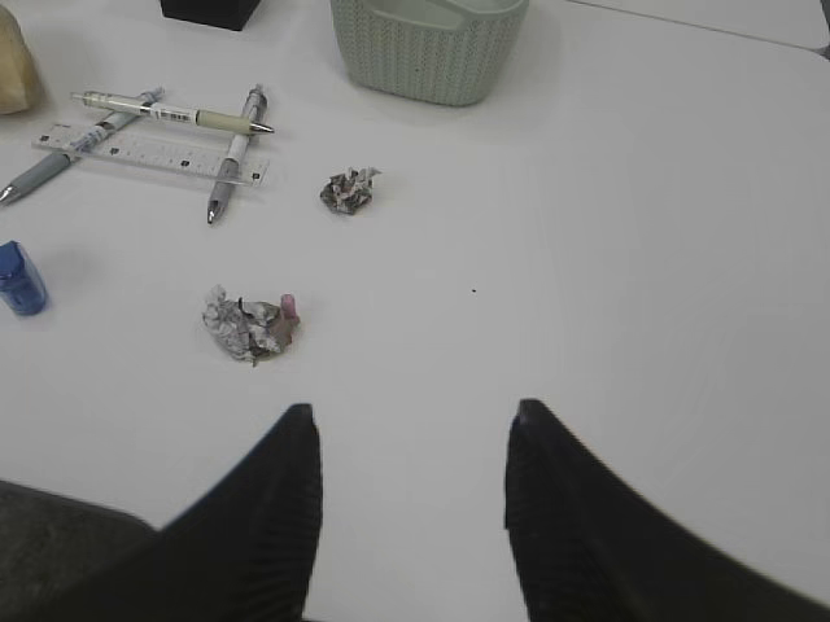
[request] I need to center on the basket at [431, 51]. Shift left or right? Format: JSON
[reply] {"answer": "right"}
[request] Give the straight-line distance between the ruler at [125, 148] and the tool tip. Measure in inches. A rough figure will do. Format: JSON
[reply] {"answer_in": 16}
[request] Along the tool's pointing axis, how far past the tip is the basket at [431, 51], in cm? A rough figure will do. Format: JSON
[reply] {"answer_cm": 41}
